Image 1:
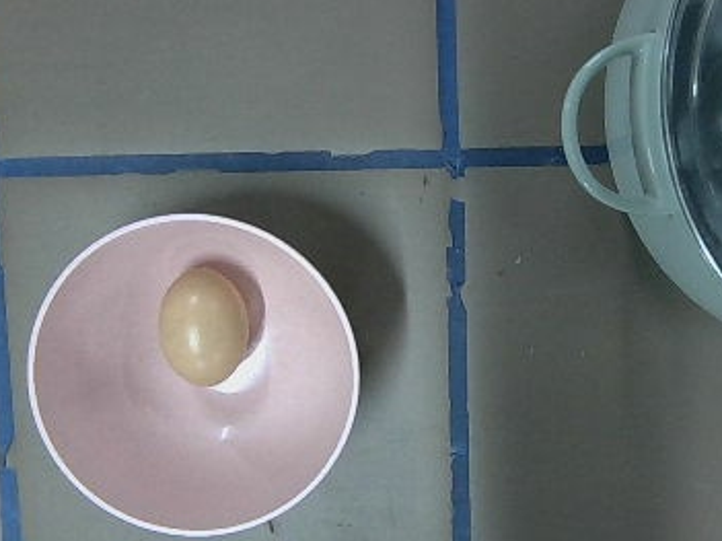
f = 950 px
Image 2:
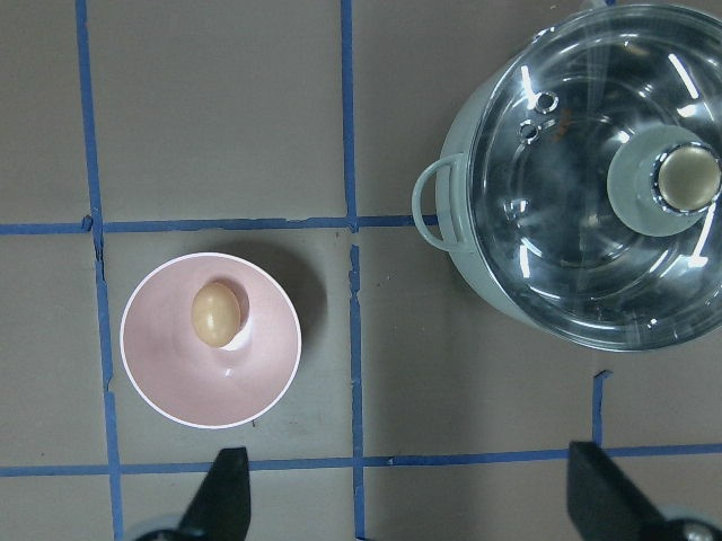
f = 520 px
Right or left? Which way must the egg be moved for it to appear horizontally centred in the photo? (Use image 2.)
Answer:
right
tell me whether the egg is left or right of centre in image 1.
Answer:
left
